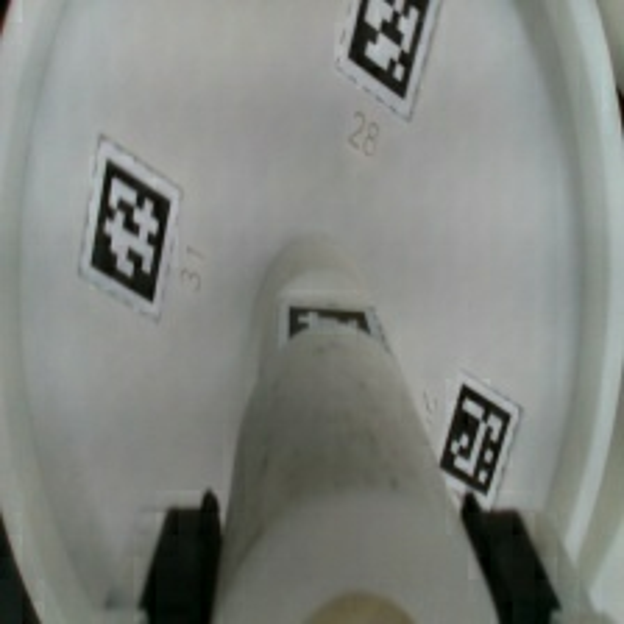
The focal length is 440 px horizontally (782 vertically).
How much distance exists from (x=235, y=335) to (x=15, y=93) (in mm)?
74

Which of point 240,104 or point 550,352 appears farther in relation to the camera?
point 550,352

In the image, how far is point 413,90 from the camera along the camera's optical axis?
141mm

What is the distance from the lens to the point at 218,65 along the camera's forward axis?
0.441 feet

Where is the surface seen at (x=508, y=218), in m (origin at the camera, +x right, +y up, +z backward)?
(0.066, 0.017, -0.151)

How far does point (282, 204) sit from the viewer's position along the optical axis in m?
0.143

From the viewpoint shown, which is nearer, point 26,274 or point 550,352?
point 26,274

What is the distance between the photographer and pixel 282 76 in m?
0.137

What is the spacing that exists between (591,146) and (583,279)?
27 millimetres

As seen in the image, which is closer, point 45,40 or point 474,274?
point 45,40

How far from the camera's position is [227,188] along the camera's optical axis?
5.53 inches

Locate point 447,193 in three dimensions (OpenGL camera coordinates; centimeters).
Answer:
(4.4, 2.1, -14.8)

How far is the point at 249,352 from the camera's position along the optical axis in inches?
5.88

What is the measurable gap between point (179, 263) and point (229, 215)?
0.018m

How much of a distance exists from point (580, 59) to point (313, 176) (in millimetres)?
86

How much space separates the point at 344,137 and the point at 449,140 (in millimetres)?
35

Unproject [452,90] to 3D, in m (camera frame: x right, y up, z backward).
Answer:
(0.044, 0.039, -0.143)

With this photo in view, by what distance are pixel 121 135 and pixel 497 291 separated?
0.127m

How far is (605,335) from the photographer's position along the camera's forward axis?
15.2 centimetres

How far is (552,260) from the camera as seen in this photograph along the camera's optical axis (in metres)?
0.155

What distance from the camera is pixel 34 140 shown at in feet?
0.426
